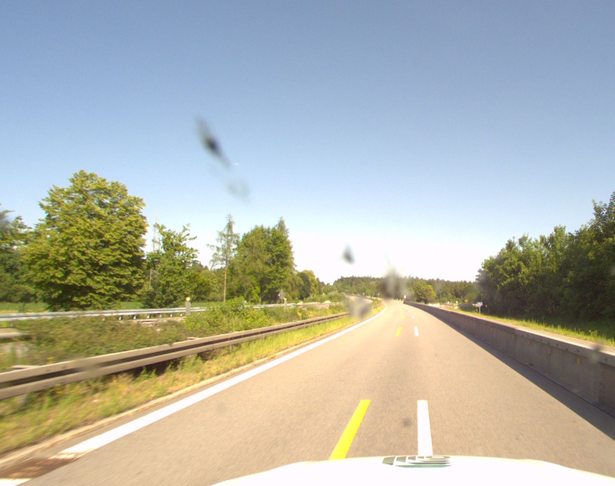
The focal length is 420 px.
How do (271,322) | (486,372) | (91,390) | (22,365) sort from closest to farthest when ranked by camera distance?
(22,365)
(91,390)
(486,372)
(271,322)

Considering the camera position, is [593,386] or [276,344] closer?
[593,386]

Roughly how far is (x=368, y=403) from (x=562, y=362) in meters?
3.55

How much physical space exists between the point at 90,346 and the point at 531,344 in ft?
27.3

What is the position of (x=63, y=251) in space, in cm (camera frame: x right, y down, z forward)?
(-1349, 77, 2847)

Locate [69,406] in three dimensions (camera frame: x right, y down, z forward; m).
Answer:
(-2.94, 2.11, 6.03)

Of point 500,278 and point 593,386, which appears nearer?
point 593,386

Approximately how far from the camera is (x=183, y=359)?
9248 mm

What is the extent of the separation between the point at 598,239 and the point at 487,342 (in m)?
18.0

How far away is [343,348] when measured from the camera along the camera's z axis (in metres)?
13.4

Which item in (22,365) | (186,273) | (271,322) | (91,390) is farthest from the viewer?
(186,273)

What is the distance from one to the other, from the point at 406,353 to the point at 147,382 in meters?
6.60

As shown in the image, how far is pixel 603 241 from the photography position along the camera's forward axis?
22448 mm

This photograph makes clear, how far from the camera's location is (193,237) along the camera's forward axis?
3943cm

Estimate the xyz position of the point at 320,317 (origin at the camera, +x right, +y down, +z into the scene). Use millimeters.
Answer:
(729, 3608, 20511)

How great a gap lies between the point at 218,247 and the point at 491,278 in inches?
1384

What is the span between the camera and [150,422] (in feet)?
19.0

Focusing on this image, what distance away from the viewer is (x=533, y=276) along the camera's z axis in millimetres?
35587

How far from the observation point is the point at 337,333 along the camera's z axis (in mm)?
19450

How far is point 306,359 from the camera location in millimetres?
10978

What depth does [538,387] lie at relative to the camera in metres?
6.20

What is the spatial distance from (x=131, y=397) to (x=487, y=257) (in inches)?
2584

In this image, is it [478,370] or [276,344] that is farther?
[276,344]
